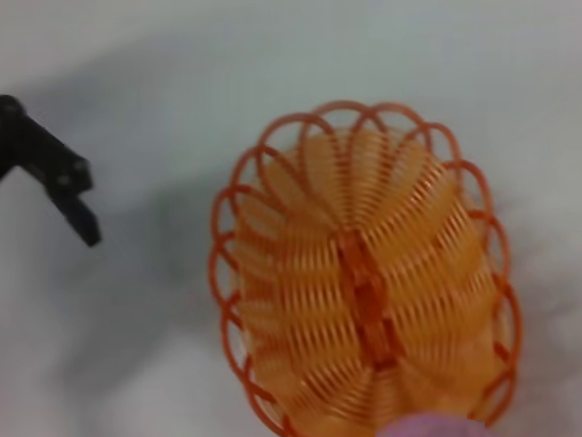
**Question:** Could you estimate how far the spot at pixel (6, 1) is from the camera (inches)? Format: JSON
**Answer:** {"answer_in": 22.4}

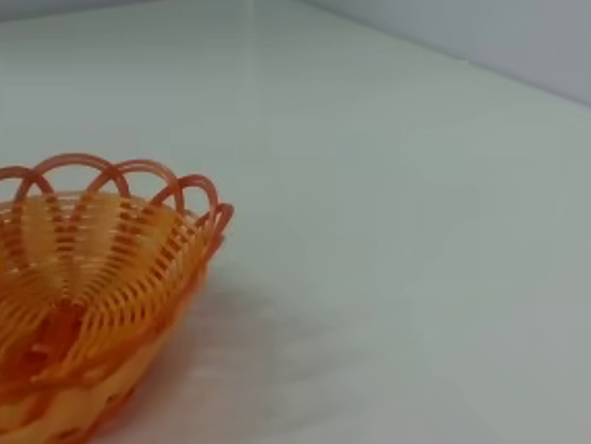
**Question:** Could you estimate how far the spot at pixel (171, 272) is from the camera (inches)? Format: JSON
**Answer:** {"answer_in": 16.5}

